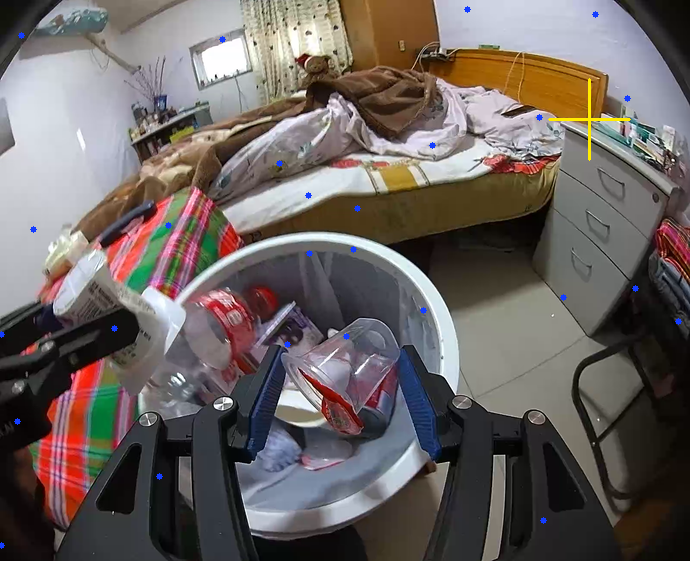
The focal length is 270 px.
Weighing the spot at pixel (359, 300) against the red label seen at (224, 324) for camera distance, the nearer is the red label seen at (224, 324).
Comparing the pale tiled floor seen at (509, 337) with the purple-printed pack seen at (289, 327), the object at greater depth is the pale tiled floor.
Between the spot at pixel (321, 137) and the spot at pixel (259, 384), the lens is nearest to the spot at pixel (259, 384).
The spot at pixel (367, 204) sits 58.4 cm from the camera.
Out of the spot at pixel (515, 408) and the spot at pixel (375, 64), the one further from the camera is the spot at pixel (375, 64).
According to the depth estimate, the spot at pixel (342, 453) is 18.7 cm from the camera.
